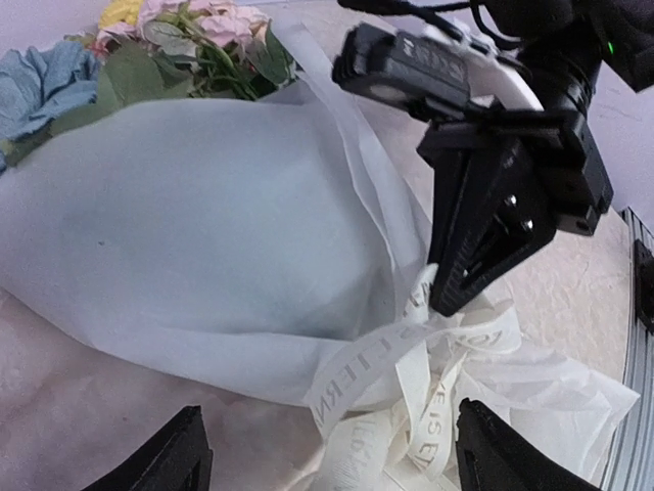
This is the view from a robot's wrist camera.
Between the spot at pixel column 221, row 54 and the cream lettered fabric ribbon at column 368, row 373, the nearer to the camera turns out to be the cream lettered fabric ribbon at column 368, row 373.
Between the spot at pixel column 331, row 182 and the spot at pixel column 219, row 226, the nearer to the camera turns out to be the spot at pixel column 219, row 226.
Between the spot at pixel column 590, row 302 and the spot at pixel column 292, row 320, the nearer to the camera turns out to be the spot at pixel column 292, row 320.
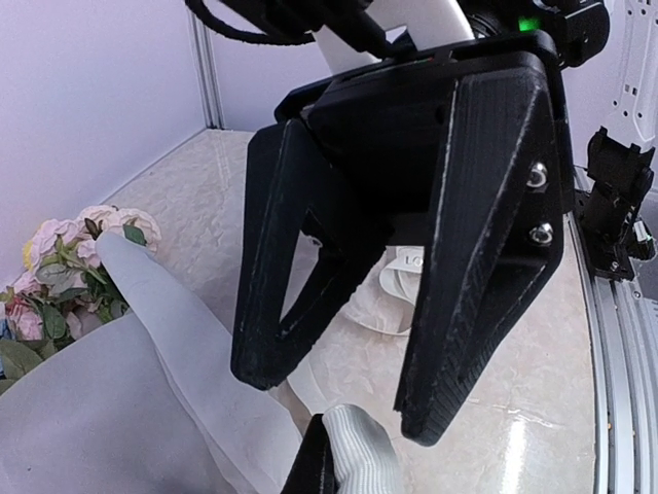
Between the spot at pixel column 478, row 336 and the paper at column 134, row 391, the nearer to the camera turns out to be the spot at pixel column 478, row 336.
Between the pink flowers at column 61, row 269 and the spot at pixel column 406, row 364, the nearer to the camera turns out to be the spot at pixel column 406, row 364.
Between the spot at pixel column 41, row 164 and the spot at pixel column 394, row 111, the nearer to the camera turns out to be the spot at pixel column 394, row 111.
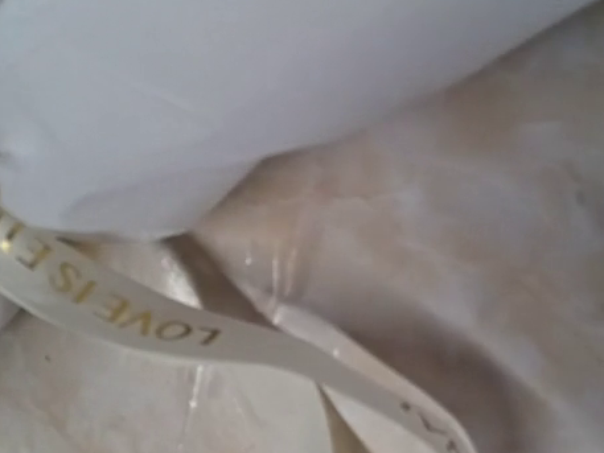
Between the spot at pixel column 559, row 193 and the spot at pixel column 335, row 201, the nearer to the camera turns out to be the spot at pixel column 559, row 193.
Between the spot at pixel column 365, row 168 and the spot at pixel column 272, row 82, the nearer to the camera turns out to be the spot at pixel column 272, row 82.
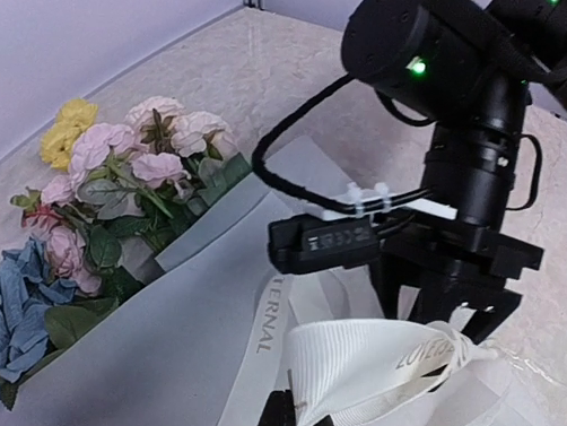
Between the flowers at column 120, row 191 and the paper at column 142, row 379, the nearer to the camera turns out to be the paper.
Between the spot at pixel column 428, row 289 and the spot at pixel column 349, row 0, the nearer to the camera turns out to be the spot at pixel column 428, row 289.
